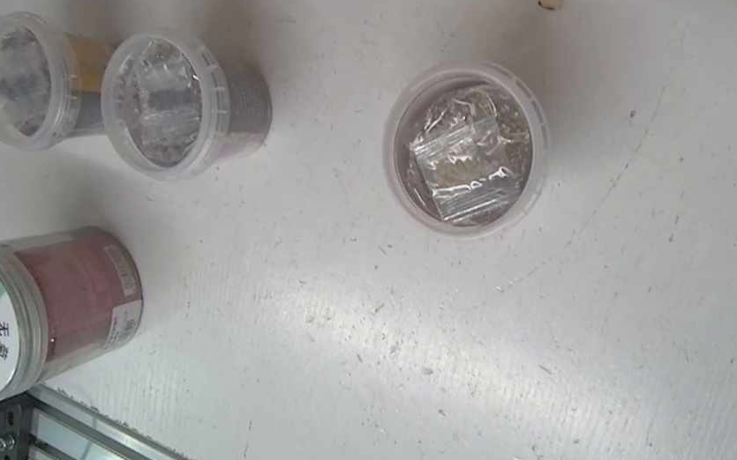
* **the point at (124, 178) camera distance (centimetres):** 38.0
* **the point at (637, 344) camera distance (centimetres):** 28.3
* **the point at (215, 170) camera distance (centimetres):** 35.5
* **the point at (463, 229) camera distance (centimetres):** 24.6
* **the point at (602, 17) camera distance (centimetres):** 26.9
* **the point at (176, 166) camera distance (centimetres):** 28.6
